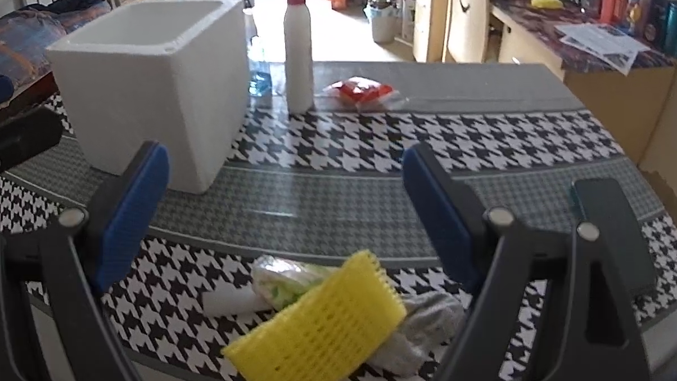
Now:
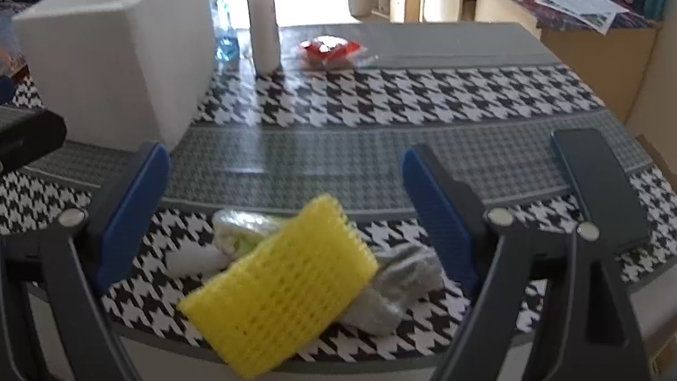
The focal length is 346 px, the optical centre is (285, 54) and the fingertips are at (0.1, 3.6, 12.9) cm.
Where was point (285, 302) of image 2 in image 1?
[322, 347]
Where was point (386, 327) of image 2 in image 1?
[410, 368]
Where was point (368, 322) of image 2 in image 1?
[394, 363]
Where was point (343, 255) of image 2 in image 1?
[377, 304]
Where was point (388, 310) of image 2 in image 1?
[413, 352]
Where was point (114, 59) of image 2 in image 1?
[155, 100]
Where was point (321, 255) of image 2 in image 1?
[357, 304]
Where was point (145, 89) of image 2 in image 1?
[184, 131]
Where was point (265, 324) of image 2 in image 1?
[303, 367]
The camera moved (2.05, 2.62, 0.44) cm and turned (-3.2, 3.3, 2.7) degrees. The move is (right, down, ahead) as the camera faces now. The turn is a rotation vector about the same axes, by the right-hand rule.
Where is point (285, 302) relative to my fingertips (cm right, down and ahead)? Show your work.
In image 1: (322, 347)
Lens distortion: too large to triangulate
Depth ≈ 14.8 cm
Right of the camera ≈ 0.0 cm
Down from the camera ≈ 13.1 cm
Offset = (right, down, depth) - fingertips = (0.0, 13.1, 14.8) - (0.1, 3.6, 12.9) = (-0.1, 9.5, 1.9) cm
Between the fingers? no
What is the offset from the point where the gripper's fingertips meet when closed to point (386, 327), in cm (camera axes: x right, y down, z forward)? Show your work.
In image 1: (410, 368)
Lens distortion: too large to triangulate
Depth ≈ 15.0 cm
Right of the camera ≈ 6.0 cm
Down from the camera ≈ 16.1 cm
Offset = (right, down, depth) - fingertips = (6.0, 16.1, 15.0) - (0.1, 3.6, 12.9) = (5.9, 12.5, 2.1) cm
Between the fingers? no
